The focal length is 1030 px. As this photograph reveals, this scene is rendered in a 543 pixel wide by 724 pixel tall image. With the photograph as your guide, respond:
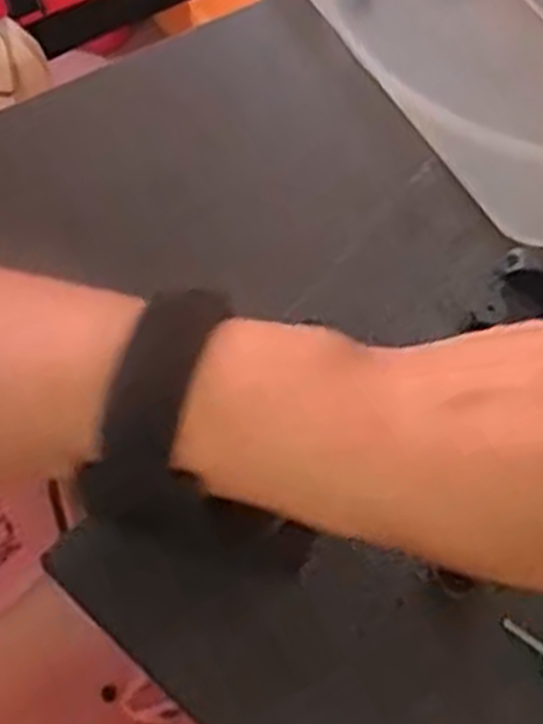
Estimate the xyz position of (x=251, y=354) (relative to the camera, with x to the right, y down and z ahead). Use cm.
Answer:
(-0.5, -0.3, 27.4)

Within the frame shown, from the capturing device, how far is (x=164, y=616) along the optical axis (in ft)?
1.146

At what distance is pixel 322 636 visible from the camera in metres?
0.342

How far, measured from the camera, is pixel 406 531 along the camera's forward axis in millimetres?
277

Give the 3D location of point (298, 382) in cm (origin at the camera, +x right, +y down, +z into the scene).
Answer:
(0.6, 0.4, 27.2)

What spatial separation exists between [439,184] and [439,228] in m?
0.021

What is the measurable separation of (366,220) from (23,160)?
0.513 ft

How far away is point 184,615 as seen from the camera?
34.8 centimetres

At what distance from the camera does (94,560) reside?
1.143ft

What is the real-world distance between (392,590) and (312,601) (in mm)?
30

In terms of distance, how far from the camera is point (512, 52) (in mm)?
505

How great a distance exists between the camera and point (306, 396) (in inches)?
10.68

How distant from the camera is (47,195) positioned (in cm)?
44.5

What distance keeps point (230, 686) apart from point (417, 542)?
102 mm

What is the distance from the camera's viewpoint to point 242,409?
26.7cm

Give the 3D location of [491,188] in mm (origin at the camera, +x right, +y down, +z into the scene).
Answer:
(92, -74, 437)
